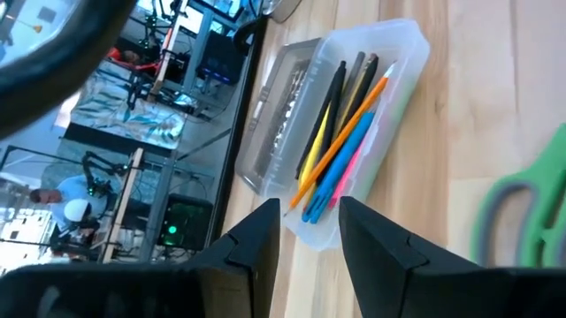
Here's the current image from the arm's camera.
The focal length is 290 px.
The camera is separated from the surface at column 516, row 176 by 0.170 metres.
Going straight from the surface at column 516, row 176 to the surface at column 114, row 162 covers 3.655 metres.
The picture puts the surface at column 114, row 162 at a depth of 3.194 metres.
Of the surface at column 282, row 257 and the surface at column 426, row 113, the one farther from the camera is the surface at column 282, row 257.
